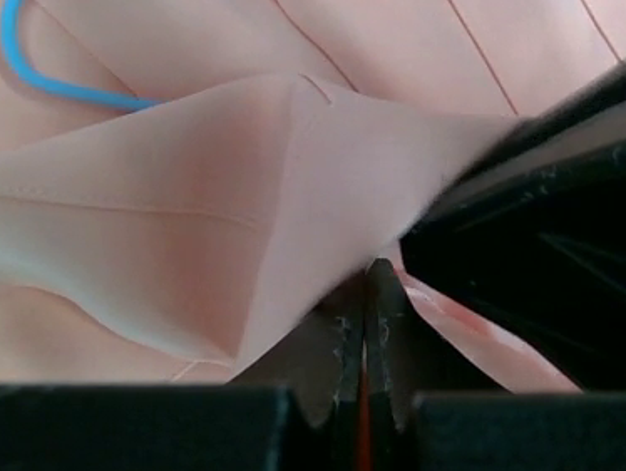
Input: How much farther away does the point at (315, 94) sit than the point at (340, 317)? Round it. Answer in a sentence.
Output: Depth-wise, the point at (315, 94) exceeds the point at (340, 317) by 5 centimeters.
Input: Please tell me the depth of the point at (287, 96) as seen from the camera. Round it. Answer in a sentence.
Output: From the viewpoint of this photo, the point at (287, 96) is 16 centimeters away.
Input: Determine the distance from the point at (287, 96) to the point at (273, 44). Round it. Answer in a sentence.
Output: A straight line from the point at (287, 96) to the point at (273, 44) would be 3 centimeters long.
